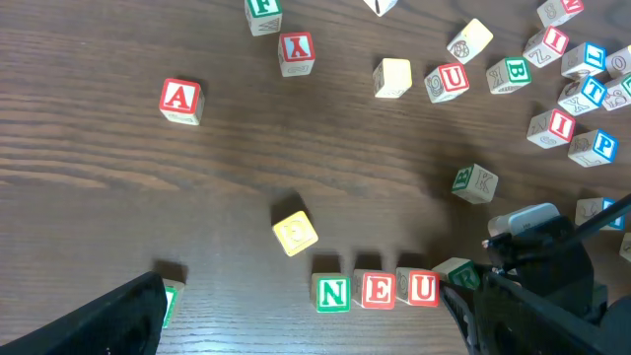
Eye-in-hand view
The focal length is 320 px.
<question>hand lined up w/ the block at (294, 231) to within 2 inches?</question>
<answer>No</answer>
<question>hand lined up w/ the yellow cube at (392, 72) to within 1.3 inches?</question>
<answer>No</answer>
<question>How far forward along the gripper's pointing direction does the yellow cube at (392, 72) sit relative to the gripper's fingertips?</question>
<answer>Looks like 10.4 inches.</answer>
<question>Under 20 inches from my fingertips to the red-edged cube at (373, 282)?</question>
<answer>Yes</answer>
<question>Is the block at (294, 231) still farther away than 20 inches along the line the tool tip is pointing?</question>
<answer>No</answer>
